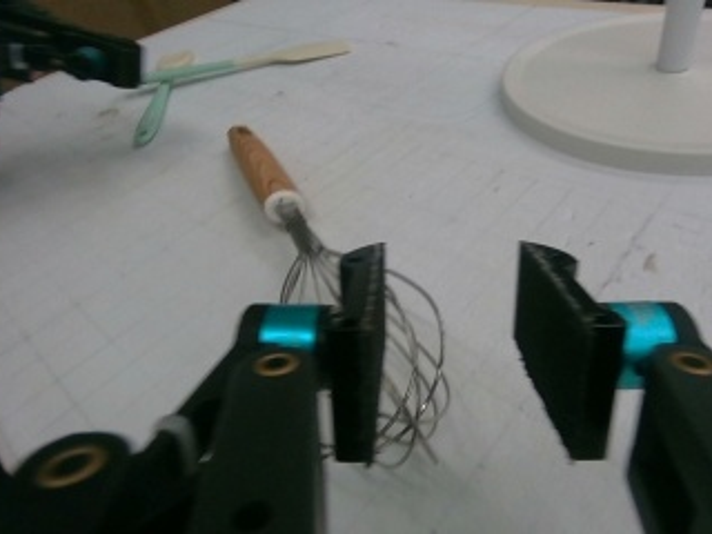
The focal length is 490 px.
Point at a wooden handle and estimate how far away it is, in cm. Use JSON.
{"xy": [263, 172], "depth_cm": 25.7}
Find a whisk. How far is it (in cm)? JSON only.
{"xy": [414, 397], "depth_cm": 16.8}
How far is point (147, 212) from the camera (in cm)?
28.1
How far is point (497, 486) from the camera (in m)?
0.14
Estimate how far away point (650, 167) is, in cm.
24.1
